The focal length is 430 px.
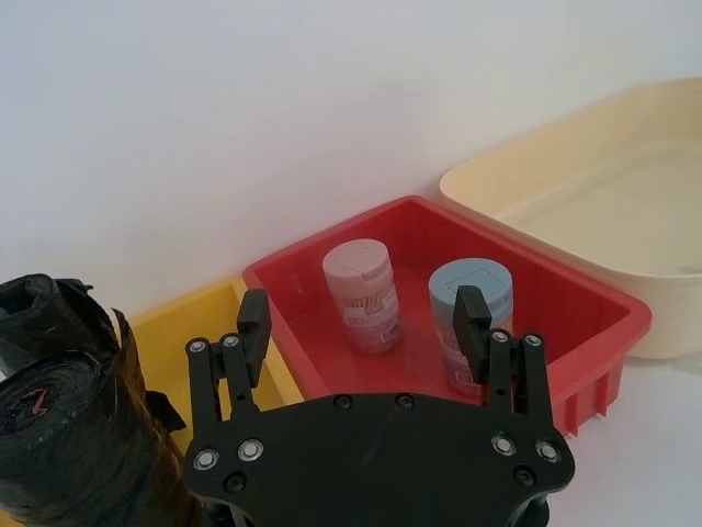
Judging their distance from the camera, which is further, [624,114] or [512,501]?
[624,114]

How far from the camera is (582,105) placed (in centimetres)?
51.5

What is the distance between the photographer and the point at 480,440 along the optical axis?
10.6 cm

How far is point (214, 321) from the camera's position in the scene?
0.373m

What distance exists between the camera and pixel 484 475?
0.320 feet

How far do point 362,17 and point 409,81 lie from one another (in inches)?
2.84

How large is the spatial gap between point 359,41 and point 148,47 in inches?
6.72

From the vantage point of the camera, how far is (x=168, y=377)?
36.7 cm

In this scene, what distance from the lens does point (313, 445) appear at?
105mm

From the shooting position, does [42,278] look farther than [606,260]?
No

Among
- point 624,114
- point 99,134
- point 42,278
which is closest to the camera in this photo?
point 42,278

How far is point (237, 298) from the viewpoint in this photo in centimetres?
36.0

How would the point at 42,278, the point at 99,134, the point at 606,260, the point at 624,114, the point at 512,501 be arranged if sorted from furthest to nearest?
the point at 624,114 → the point at 606,260 → the point at 99,134 → the point at 42,278 → the point at 512,501

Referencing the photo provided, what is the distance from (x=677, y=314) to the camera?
0.260 m

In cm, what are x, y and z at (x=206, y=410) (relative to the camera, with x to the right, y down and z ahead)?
(-4.3, 4.3, 12.8)

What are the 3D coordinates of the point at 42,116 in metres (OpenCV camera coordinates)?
(-0.205, -0.099, 0.285)

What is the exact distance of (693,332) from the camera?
272 millimetres

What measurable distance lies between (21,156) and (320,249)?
0.231 meters

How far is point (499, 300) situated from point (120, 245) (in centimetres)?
27.8

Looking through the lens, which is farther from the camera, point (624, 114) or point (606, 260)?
point (624, 114)

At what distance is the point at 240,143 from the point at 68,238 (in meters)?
0.147

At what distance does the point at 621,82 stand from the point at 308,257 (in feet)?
1.486

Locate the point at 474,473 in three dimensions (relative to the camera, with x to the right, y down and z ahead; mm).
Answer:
(28, 48, 98)
